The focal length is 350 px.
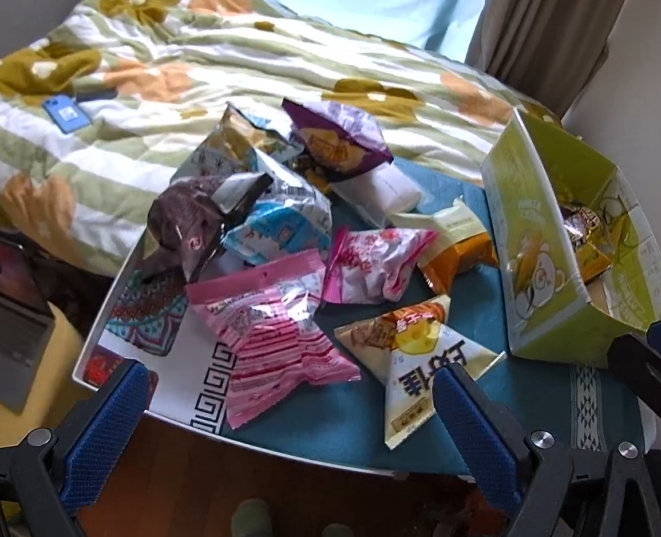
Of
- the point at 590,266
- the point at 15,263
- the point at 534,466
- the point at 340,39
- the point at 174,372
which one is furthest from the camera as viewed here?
the point at 340,39

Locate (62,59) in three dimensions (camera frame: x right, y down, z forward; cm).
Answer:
(-71.9, -58.5, 63.5)

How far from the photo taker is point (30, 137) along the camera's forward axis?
1.798 ft

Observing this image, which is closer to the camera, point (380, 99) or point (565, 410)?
point (565, 410)

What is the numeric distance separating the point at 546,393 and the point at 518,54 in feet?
4.661

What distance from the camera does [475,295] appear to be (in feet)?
1.332

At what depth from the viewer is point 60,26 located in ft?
2.133

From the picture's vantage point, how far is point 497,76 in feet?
4.141

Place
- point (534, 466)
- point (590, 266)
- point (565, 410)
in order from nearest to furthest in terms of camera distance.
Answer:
1. point (534, 466)
2. point (565, 410)
3. point (590, 266)

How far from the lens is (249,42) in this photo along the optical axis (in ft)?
3.005

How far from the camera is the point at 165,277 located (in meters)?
0.332

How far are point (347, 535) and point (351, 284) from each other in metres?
0.797

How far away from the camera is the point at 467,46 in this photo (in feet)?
4.323

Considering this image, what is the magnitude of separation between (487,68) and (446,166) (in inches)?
33.05

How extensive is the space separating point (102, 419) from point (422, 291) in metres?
0.354

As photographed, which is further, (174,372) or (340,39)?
(340,39)

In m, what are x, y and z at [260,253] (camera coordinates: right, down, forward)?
(-0.060, -0.013, 0.301)

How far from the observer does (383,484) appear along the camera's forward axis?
90.4cm

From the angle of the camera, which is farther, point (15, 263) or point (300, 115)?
point (15, 263)

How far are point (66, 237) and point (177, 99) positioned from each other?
0.452 meters

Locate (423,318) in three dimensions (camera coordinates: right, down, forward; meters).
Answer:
(0.076, 0.040, 0.278)

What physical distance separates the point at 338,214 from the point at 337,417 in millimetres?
235

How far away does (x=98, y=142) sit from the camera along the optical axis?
0.665 meters
